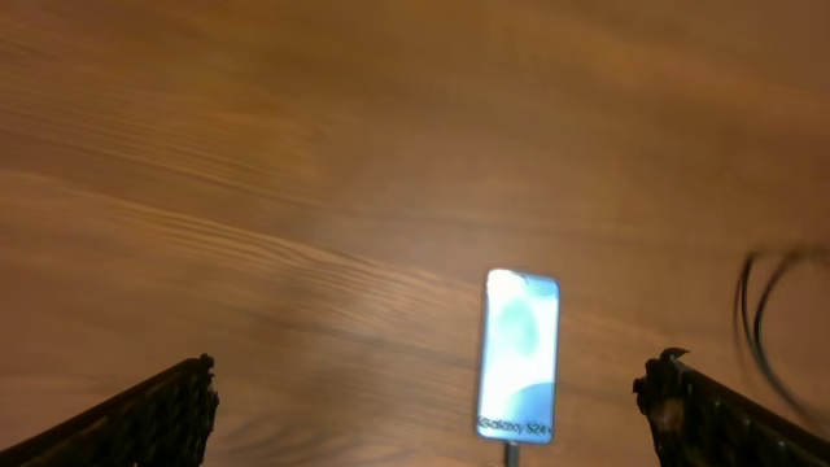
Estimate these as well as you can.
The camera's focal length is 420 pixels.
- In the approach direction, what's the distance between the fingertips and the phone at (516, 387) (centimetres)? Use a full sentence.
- Depth-wise, along the approach, the phone at (516, 387) lies in front of the fingers by 23.2 cm.
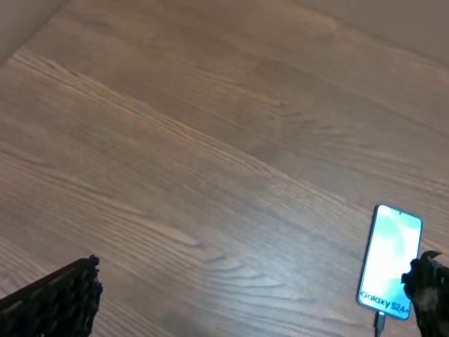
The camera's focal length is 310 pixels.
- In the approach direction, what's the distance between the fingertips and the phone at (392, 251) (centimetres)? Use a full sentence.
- Depth-wise, along the approach, the phone at (392, 251) lies in front of the fingers by 29.1 cm.
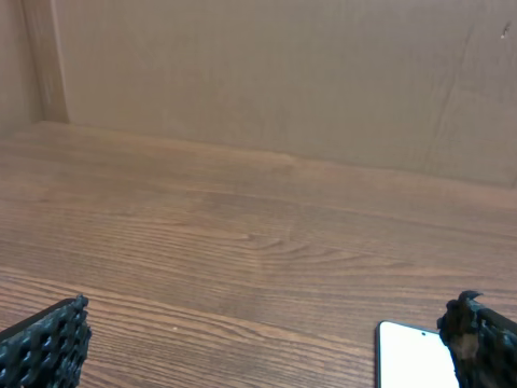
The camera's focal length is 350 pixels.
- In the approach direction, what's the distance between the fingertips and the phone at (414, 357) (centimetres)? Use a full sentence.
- Depth-wise, along the approach, the phone at (414, 357) lies in front of the fingers by 12.4 cm.
